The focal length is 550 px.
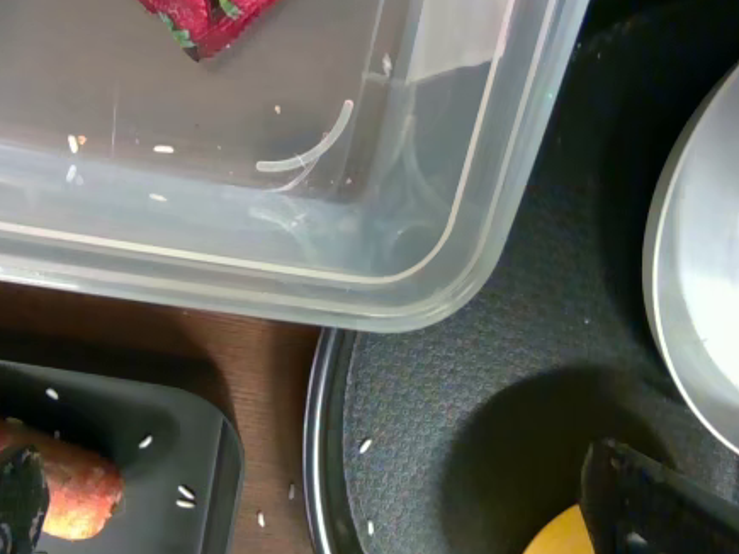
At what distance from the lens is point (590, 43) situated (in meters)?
0.196

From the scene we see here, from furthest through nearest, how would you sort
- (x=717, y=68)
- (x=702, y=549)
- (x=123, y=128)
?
(x=717, y=68) → (x=123, y=128) → (x=702, y=549)

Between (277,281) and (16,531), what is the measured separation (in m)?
0.059

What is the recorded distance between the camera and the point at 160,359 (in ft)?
0.657

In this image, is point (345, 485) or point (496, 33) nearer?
point (496, 33)

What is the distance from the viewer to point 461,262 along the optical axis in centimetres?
10.0

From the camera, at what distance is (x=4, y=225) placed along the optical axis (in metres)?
0.175

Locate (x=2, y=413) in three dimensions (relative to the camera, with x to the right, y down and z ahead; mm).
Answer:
(-136, 51, 192)

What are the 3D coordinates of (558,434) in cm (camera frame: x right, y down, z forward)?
(7.5, 6.3, 22.8)

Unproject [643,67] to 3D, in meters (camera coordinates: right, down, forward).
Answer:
(0.095, -0.073, 0.201)

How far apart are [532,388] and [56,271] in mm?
181

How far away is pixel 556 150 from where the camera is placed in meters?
0.203

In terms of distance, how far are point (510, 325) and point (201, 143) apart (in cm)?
13.1

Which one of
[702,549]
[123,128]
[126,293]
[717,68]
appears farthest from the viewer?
[717,68]

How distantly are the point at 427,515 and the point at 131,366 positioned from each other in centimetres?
13.2

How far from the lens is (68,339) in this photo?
0.635 feet

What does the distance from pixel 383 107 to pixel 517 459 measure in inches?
5.80

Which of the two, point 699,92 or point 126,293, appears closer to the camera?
point 126,293

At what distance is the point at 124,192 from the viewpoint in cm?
18.2

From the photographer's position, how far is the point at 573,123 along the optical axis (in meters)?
0.202

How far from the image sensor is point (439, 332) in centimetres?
21.1

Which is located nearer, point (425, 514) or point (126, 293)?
point (126, 293)

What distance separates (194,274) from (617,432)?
0.197 meters
